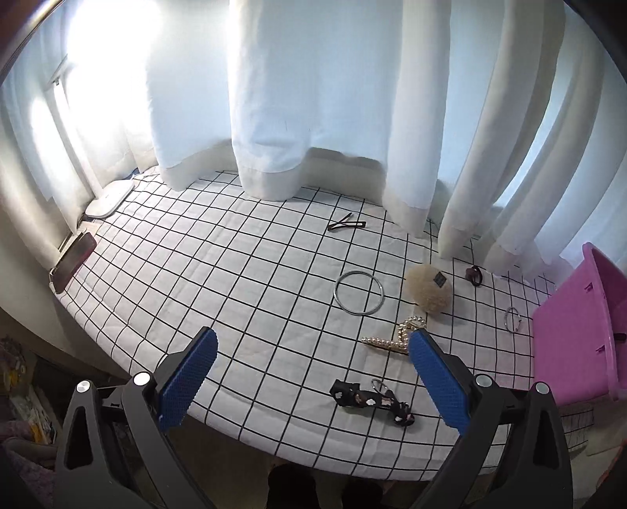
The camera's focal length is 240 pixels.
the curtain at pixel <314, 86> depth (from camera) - 12.1 inches
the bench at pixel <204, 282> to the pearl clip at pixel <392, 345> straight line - 11.1 inches
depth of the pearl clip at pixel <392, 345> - 11.0 inches
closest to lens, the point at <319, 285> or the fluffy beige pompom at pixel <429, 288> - the fluffy beige pompom at pixel <429, 288>
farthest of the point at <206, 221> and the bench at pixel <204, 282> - the point at <206, 221>
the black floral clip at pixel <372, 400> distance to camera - 8.9 inches
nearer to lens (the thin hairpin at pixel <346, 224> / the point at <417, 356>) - the point at <417, 356>
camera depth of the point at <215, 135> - 17.1 inches
